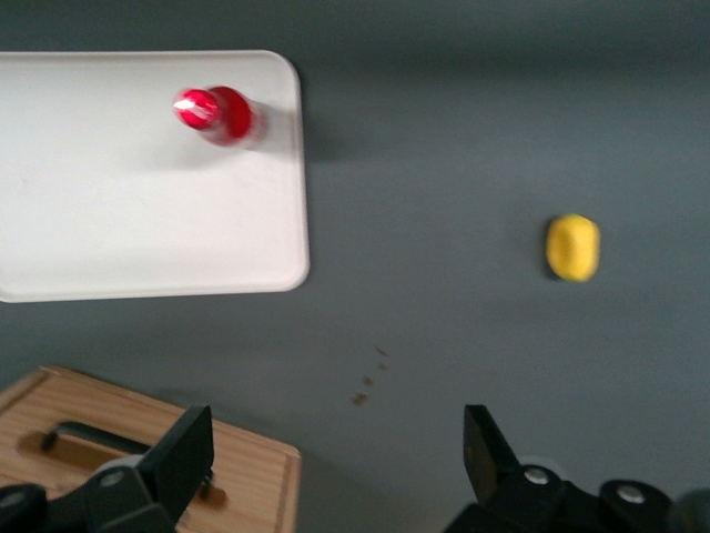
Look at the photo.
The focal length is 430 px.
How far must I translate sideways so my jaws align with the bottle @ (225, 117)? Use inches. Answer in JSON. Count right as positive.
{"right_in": -3.7}
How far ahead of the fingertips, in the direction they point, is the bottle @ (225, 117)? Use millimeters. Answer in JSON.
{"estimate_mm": 190}
